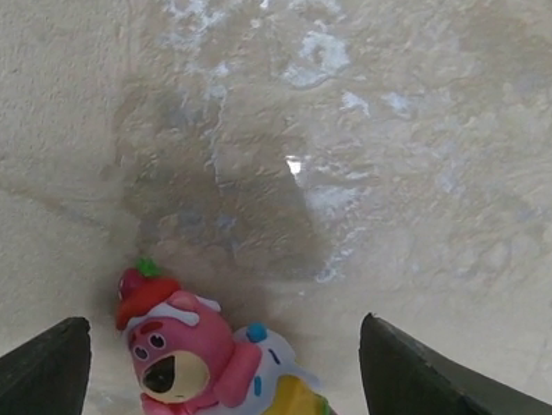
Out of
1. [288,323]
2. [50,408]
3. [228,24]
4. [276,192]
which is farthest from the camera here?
[288,323]

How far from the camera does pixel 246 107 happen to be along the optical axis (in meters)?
0.140

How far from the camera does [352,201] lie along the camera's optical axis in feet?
0.524

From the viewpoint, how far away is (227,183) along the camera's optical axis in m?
0.147

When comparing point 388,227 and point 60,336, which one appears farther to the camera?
point 388,227

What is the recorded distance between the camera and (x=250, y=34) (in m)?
0.133

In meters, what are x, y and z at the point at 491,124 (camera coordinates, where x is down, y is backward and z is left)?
(-0.023, -0.161, -0.060)

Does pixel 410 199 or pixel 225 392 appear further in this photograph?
pixel 410 199

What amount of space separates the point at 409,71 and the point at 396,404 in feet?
0.274

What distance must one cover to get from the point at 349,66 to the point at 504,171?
0.201 feet

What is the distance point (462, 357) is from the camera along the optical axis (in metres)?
0.200

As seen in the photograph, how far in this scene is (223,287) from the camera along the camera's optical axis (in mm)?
160

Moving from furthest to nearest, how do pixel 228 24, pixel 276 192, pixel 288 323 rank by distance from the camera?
pixel 288 323 > pixel 276 192 > pixel 228 24

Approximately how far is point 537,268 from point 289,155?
100 millimetres

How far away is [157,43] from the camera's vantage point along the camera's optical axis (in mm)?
128

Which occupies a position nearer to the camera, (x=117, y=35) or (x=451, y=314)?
(x=117, y=35)

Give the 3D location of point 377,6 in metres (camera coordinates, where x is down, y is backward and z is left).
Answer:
(-0.048, -0.138, -0.024)

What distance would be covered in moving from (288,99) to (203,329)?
6.2 centimetres

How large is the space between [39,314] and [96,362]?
0.024 metres

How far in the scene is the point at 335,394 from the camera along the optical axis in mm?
192

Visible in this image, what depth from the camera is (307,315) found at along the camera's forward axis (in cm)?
17.3

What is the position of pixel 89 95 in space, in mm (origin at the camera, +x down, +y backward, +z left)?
(-26, -128, 44)

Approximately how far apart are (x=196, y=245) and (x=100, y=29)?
6.1cm
